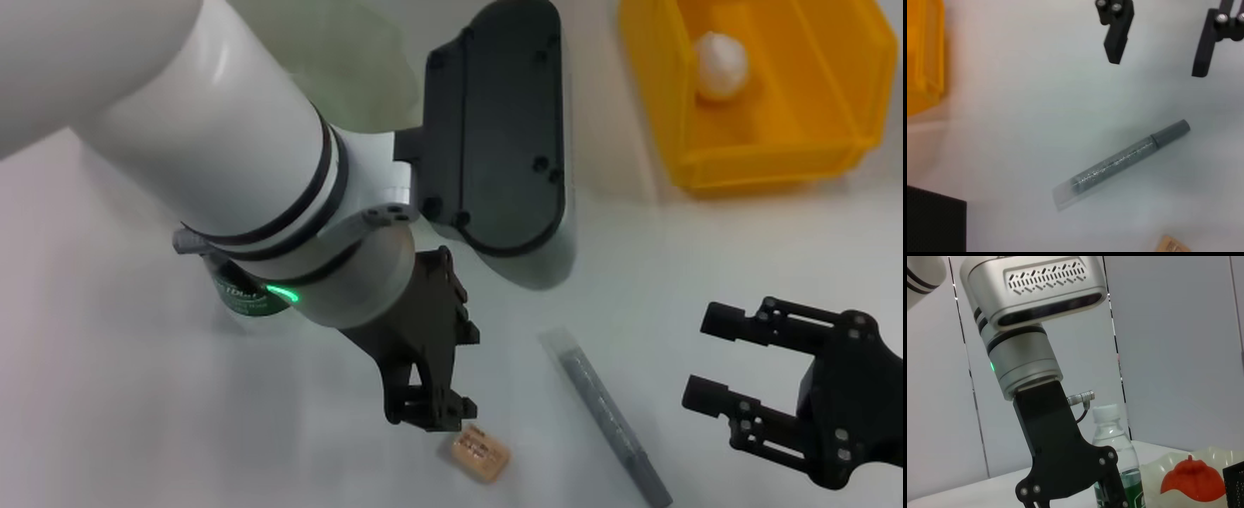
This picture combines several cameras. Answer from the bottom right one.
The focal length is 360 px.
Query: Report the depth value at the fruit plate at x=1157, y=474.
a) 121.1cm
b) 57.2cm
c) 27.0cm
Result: b
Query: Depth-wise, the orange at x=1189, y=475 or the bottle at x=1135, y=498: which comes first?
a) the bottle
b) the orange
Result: a
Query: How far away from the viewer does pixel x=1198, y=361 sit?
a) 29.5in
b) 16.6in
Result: a
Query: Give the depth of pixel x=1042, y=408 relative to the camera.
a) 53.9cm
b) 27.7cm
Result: b
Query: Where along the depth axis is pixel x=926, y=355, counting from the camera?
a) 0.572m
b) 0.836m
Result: b
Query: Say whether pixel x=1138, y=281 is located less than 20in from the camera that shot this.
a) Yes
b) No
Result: b
